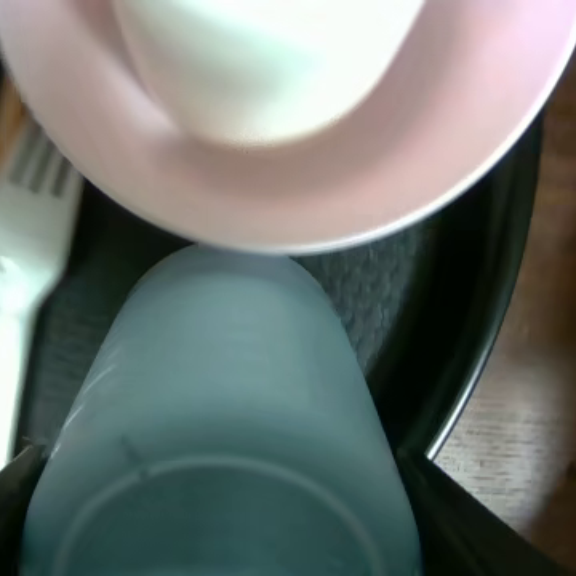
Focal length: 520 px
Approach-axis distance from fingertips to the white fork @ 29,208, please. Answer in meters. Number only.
0.075
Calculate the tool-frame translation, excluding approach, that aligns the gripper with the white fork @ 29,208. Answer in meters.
left by 0.056, up by 0.029
